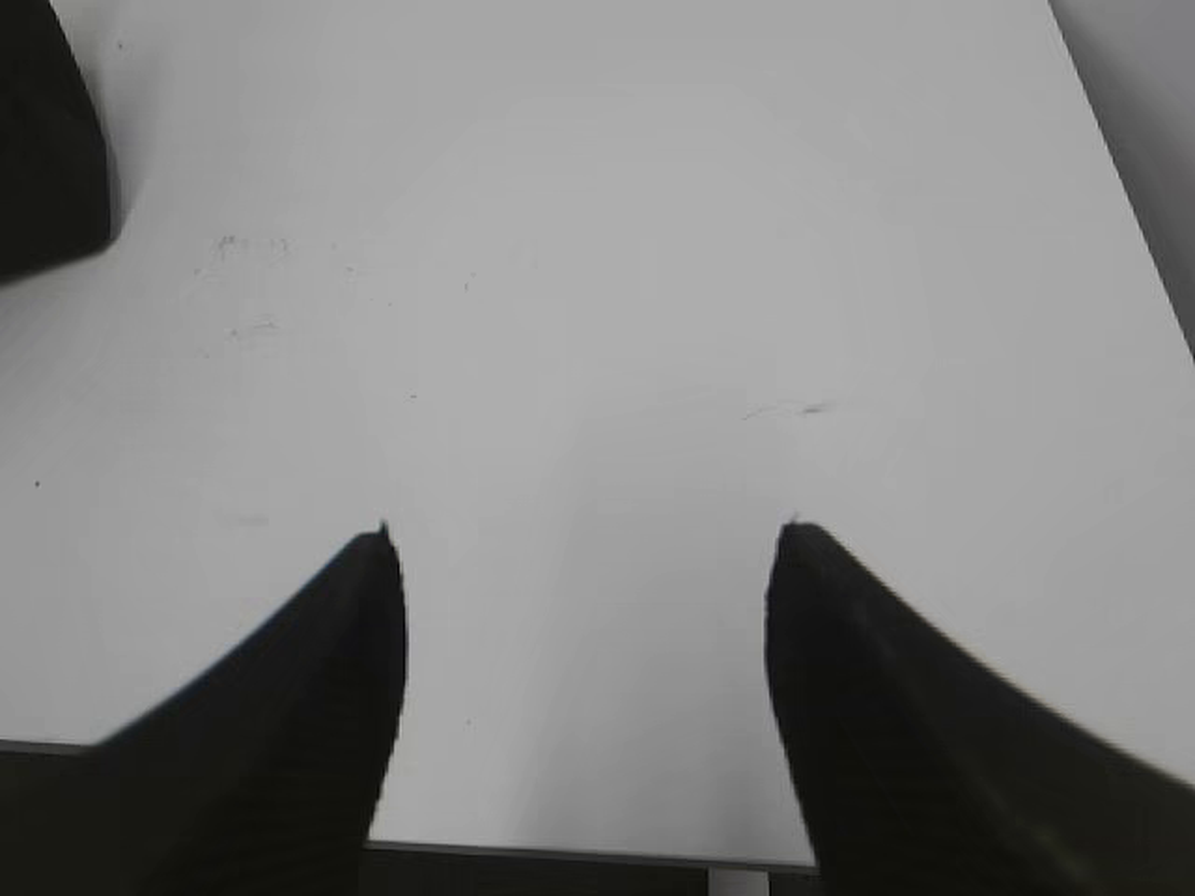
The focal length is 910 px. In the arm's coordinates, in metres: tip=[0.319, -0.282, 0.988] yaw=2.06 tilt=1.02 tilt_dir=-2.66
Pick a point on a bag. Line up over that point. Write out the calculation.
Bag: at (47, 140)
Spot straight below the gripper: (582, 860)
Offset right in the picture ≈ -0.225 m
Offset up in the picture ≈ 0.277 m
Picture right, in the arm's axes = (cos(yaw), sin(yaw)) = (cos(2.06), sin(2.06)) = (-0.470, 0.883)
Picture up, in the arm's axes = (-sin(yaw), cos(yaw)) = (-0.883, -0.470)
Move = offset right × picture right + offset up × picture up = -0.225 × (-0.470, 0.883) + 0.277 × (-0.883, -0.470) = (-0.139, -0.329) m
Target = tip + move = (0.319, -0.282) + (-0.139, -0.329) = (0.180, -0.611) m
Length of the move = √((-0.139)² + (-0.329)²) = 0.357 m
Lined up already (within 0.02 m)? 0.357 ≥ 0.02, so no
